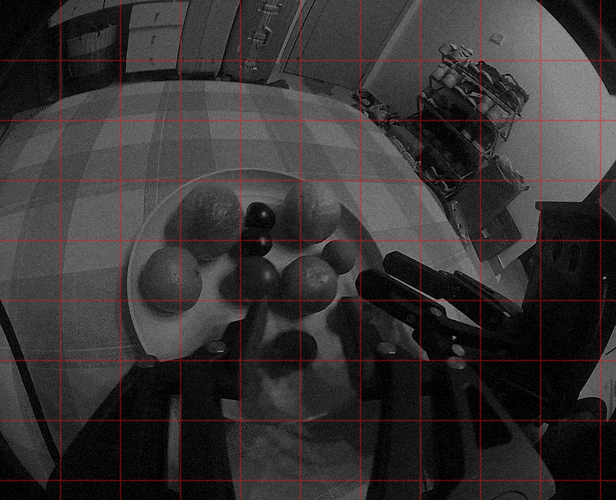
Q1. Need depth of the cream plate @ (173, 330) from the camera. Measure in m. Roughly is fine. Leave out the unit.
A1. 0.14

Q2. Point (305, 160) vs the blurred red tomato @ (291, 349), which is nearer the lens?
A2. blurred red tomato @ (291, 349)

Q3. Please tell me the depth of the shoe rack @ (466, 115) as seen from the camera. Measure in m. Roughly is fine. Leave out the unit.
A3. 1.25

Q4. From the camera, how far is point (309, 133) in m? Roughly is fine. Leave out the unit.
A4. 0.35

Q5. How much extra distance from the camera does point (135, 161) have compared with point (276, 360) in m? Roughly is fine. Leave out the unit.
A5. 0.07

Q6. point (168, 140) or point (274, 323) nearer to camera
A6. point (274, 323)

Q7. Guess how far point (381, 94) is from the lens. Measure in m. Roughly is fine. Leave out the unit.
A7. 2.05

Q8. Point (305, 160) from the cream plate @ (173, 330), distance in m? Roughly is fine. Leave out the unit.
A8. 0.25

